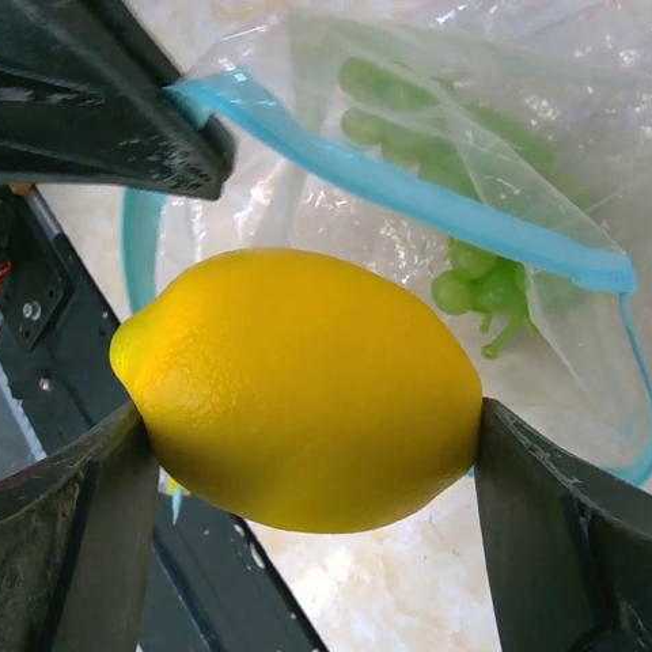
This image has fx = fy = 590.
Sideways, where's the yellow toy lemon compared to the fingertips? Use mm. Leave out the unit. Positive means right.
-4
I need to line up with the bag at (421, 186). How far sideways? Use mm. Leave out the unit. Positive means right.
23
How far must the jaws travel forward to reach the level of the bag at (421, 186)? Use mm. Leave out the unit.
32
